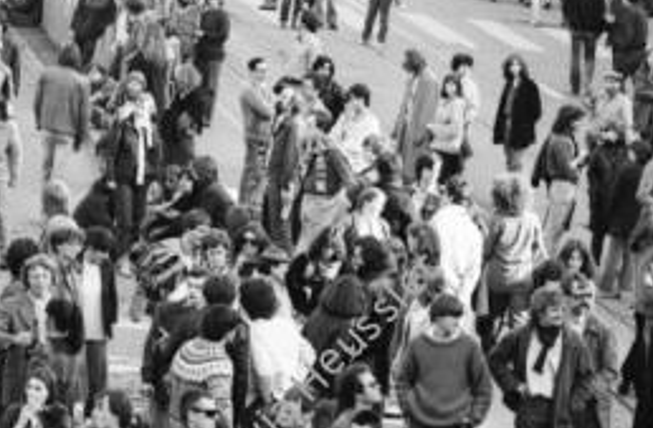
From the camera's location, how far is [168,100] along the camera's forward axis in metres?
28.2

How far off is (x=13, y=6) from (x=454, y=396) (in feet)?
61.8

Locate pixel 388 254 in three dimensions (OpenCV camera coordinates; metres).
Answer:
(0.35, 0.23, 19.05)

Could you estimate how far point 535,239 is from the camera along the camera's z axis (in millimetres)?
20845

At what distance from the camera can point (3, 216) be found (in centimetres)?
2393

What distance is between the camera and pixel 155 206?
876 inches

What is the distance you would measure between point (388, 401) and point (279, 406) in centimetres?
479

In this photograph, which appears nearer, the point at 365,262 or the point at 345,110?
the point at 365,262

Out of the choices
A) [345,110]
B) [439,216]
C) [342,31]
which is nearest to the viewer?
[439,216]

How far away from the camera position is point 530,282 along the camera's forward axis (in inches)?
809

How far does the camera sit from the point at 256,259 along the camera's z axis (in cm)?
1875

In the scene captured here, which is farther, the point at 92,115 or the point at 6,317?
the point at 92,115

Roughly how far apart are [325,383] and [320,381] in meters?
0.07

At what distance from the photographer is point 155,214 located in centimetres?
2186

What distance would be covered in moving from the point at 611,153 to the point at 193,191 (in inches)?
161

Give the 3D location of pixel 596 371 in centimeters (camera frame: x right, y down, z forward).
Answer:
(136, 79, 1702)

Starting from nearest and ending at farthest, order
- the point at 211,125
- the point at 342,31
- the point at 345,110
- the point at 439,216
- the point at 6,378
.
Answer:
1. the point at 6,378
2. the point at 439,216
3. the point at 345,110
4. the point at 211,125
5. the point at 342,31

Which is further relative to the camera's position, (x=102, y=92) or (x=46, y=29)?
(x=46, y=29)

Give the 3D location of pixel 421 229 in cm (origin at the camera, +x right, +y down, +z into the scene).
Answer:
(56, 9, 1975)

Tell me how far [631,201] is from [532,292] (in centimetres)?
474

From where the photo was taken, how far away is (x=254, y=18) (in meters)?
39.9

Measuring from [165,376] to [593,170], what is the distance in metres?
7.90

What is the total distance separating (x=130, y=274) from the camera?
2382 cm
